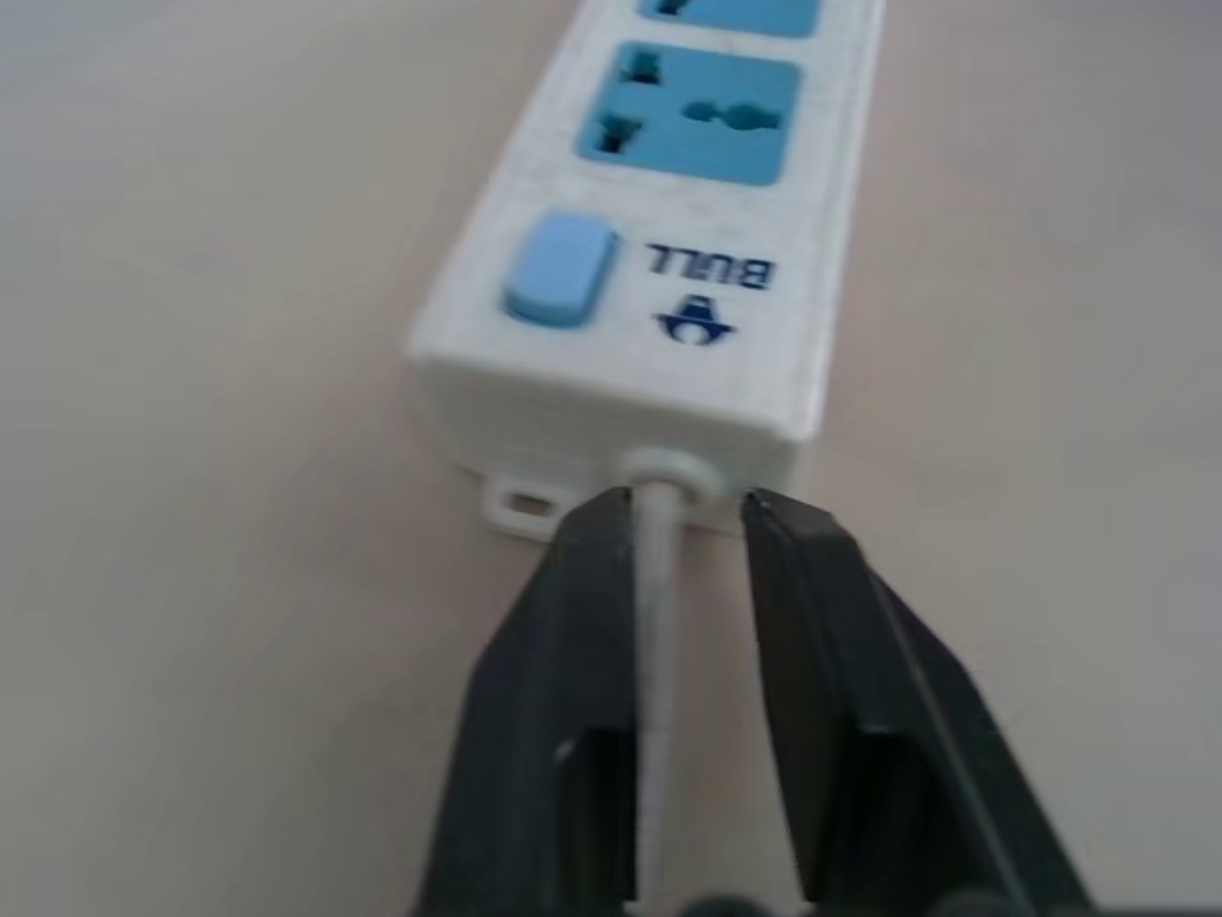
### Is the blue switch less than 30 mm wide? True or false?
true

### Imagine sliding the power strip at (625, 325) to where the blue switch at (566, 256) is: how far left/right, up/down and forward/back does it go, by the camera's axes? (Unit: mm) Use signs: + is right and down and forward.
-8, -10, 3

